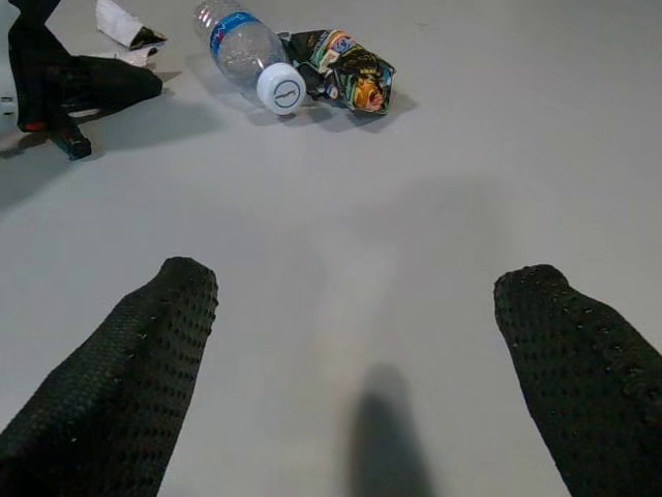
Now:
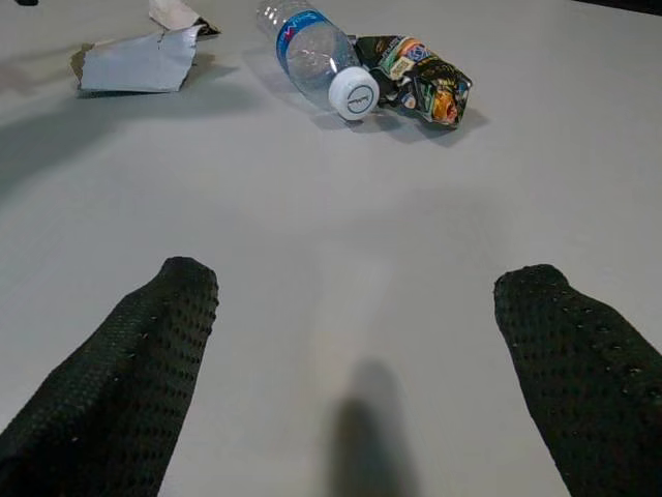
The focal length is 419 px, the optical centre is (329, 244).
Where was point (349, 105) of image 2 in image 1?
[276, 100]
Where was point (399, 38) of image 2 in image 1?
[328, 32]
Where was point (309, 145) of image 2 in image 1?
[242, 142]
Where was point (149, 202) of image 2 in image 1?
[83, 209]
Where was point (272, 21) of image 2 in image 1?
[205, 24]
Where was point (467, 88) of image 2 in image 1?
[390, 75]
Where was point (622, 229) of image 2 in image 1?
[531, 197]
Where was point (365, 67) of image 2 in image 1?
[293, 63]
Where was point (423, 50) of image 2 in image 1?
[348, 41]
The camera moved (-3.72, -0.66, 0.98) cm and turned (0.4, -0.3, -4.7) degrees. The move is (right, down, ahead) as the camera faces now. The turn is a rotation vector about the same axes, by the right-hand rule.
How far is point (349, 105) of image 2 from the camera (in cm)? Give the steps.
Match in image 1: (276, 100)
Lens distortion: small
With the camera's turn undone = (276, 100) rotated by (-0.4, 0.3, 4.7) degrees = (290, 100)
Disparity in x = 290 - 349 = -59 px
Pixels from centre = 290 - 329 = -39 px
Depth = (focal length * move right - pixels from centre * move ahead) / disparity = (419 * (-3.72) - (-39) * 0.98) / (-59) = (-1558.68 - (-38.22)) / (-59) = -1520.46 / (-59) = 25.8 cm
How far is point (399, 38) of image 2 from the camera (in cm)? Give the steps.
Match in image 1: (328, 32)
Lens distortion: small
With the camera's turn undone = (328, 32) rotated by (-0.4, 0.3, 4.7) degrees = (347, 36)
Disparity in x = 347 - 399 = -52 px
Pixels from centre = 347 - 329 = 18 px
Depth = (focal length * move right - pixels from centre * move ahead) / disparity = (419 * (-3.72) - 18 * 0.98) / (-52) = (-1558.68 - 17.64) / (-52) = -1576.32 / (-52) = 30.3 cm
